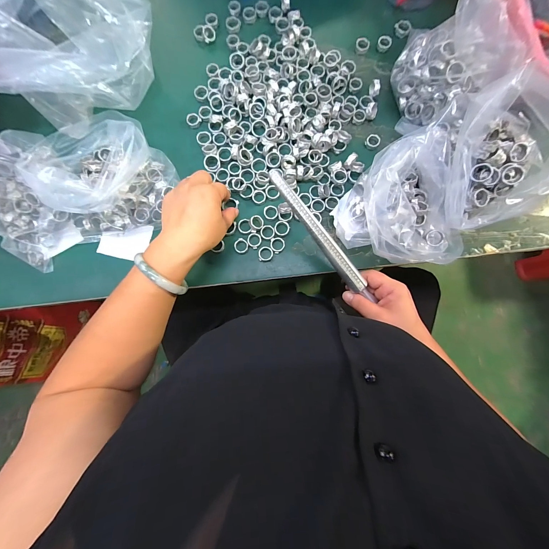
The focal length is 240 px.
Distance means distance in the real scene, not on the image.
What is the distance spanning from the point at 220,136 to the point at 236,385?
35.3cm

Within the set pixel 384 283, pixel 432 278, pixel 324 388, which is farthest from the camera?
pixel 432 278

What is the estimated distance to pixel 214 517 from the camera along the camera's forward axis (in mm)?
119

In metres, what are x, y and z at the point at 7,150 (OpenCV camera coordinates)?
(-0.358, -0.167, 0.323)

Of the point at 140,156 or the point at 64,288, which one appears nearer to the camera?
the point at 140,156

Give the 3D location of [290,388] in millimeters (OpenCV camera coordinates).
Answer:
(12, 83, 174)

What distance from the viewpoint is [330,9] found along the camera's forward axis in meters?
0.405

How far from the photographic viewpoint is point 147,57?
0.354 meters

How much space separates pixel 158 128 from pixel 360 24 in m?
0.373

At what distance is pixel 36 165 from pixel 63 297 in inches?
6.97

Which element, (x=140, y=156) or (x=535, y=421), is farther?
(x=535, y=421)

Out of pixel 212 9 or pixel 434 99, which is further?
pixel 212 9

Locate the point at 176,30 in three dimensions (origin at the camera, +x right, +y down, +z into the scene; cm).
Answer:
(-16.5, -40.8, 40.3)

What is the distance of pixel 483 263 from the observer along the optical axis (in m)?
1.021

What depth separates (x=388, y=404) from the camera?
0.168 m

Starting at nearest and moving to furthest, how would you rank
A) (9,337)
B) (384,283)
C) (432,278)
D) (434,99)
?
(384,283)
(434,99)
(432,278)
(9,337)

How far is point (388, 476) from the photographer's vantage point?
13.5cm

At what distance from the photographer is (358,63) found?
1.258 ft

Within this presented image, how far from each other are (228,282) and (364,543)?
281 mm

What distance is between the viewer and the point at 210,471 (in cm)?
13.4

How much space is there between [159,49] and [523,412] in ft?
5.451

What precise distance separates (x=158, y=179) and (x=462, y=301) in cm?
126.5

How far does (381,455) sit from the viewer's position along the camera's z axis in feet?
0.467
